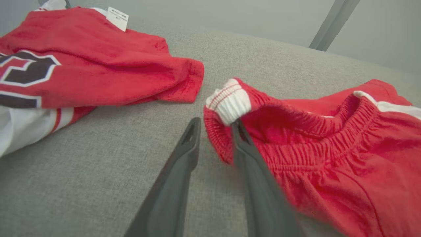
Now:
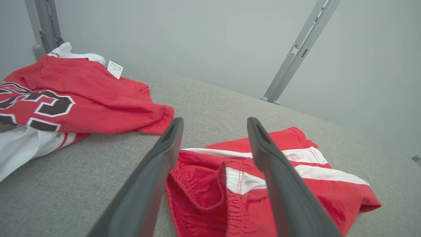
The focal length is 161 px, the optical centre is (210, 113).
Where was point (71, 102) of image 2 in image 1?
[55, 64]
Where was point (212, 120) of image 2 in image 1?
[257, 78]
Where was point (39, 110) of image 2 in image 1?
[6, 79]
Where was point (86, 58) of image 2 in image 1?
[79, 7]
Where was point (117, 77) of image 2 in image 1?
[122, 28]
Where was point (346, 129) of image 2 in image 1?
out of view
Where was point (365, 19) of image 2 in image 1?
out of view
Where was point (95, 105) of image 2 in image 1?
[90, 66]
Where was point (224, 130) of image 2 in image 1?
[277, 91]
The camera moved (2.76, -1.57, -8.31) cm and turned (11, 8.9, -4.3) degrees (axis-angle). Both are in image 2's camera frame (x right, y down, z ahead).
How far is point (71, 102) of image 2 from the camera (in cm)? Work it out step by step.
In image 1: (55, 64)
Lens distortion: too large to triangulate
Depth by eye ≈ 20.0 cm
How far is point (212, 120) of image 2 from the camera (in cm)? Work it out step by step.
In image 1: (257, 78)
Lens distortion: small
Without the rotation = (257, 78) rotated by (-11, -8.9, 4.3) degrees = (231, 113)
Shift in x = 231 - 212 = 19 px
Pixels from centre = 231 - 210 = 21 px
Depth = (focal length * move right - pixels from centre * move ahead) / shift = (161 * 2.76 - 21 * (-8.31)) / 19 = (444.36 - (-174.51)) / 19 = 618.87 / 19 = 32.6 cm
